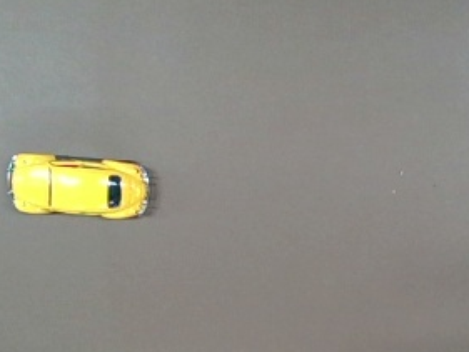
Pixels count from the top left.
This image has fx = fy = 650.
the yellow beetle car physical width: 4.6 cm
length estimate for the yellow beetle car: 11.0 cm
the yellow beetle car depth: 49.6 cm
